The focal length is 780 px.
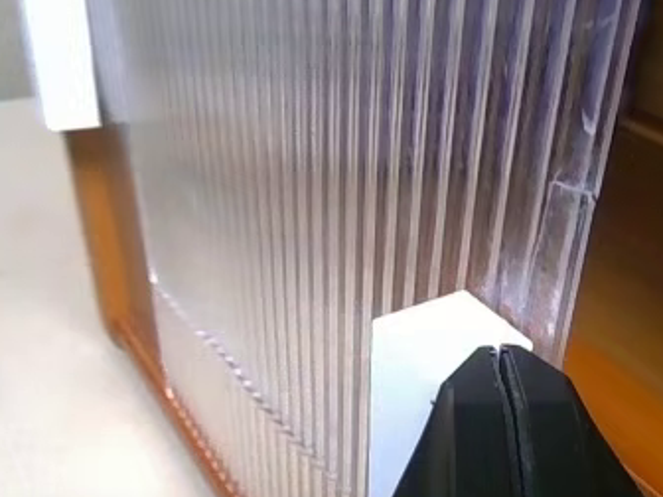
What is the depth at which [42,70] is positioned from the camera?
30.1 centimetres

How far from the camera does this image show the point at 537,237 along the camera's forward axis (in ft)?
0.386

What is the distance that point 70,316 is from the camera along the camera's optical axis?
0.423 metres

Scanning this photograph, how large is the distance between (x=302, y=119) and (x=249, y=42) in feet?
0.069

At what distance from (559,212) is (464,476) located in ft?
0.169

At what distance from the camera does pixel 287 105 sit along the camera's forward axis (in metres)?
0.160

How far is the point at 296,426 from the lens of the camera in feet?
0.699

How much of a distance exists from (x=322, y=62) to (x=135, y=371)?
0.268 m

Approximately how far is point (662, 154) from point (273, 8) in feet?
0.279

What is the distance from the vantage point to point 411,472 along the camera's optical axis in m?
0.083

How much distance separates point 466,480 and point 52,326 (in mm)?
375

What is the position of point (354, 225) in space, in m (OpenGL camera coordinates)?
(0.005, 0.004, -0.157)

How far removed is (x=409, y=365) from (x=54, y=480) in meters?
0.265

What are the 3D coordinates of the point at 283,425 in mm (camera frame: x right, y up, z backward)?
(-14, -51, -223)

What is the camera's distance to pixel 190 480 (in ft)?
1.066

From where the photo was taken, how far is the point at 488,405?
0.087 meters

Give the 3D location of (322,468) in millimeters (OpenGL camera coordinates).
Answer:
(-2, -59, -205)

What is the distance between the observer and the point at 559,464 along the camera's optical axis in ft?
0.249
